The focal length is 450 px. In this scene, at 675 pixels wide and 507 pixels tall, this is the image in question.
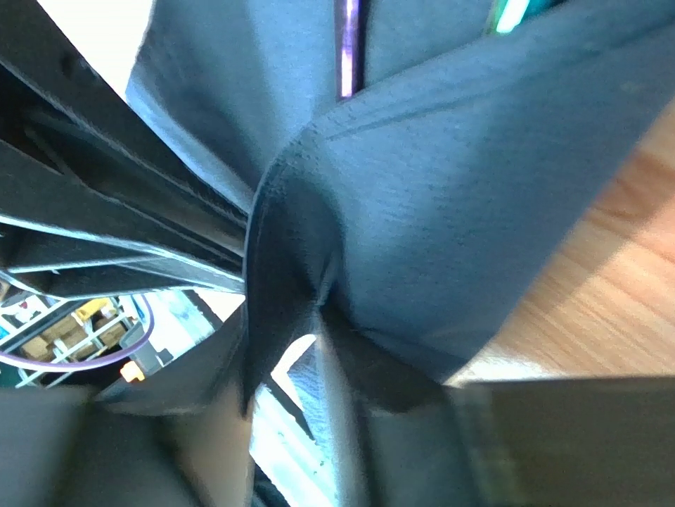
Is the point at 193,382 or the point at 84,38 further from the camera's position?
the point at 84,38

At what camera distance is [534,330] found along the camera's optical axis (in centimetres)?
9.4

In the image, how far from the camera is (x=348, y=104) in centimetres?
8.5

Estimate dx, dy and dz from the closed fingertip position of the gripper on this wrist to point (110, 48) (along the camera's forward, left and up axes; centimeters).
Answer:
(2.4, 7.6, 9.9)

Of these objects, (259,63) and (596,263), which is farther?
(259,63)

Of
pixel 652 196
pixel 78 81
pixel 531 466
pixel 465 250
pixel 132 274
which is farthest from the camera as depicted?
pixel 132 274

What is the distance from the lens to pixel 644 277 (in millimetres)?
70

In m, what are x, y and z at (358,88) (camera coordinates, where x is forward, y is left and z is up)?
(0.084, -0.004, 0.030)

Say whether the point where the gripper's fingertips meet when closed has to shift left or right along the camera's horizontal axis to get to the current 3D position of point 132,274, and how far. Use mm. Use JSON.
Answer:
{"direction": "left", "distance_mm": 54}

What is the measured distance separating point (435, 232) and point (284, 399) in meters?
0.280

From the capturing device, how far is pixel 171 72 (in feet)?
0.457

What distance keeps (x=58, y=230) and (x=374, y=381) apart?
83 mm

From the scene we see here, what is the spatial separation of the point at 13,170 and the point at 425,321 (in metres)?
0.100

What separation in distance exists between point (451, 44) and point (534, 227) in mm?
31

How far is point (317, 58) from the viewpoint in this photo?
8.9cm

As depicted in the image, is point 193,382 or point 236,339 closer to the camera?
point 193,382

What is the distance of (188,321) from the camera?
43.6 cm

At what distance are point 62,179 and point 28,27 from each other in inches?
1.42

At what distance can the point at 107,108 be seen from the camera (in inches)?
4.46

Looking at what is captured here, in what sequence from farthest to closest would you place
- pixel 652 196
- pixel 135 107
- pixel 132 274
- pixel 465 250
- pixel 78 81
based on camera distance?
pixel 135 107 → pixel 132 274 → pixel 78 81 → pixel 465 250 → pixel 652 196

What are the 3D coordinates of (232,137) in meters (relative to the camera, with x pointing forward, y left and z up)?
(0.134, 0.032, 0.035)

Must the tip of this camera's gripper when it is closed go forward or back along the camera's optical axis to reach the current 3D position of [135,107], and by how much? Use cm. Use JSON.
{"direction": "forward", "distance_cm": 2.8}

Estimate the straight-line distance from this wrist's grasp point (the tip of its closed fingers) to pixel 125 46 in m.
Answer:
0.114

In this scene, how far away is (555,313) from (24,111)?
0.428ft

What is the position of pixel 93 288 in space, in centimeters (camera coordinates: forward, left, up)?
(14.6, 8.3, -1.2)

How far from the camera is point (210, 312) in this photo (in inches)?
14.14

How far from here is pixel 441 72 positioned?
0.068m
